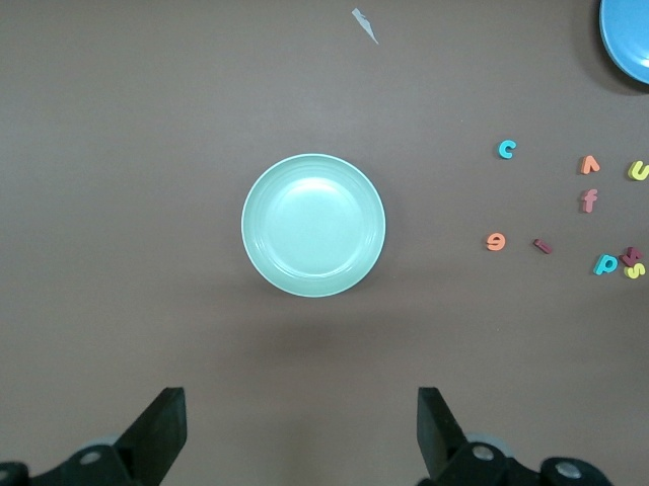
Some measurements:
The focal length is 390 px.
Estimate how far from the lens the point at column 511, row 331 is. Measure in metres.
0.59 m
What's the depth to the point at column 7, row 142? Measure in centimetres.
54 cm
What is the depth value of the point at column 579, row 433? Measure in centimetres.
61 cm
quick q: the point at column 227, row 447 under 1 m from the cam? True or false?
true
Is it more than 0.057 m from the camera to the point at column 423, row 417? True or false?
true
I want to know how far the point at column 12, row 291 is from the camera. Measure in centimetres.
57 cm
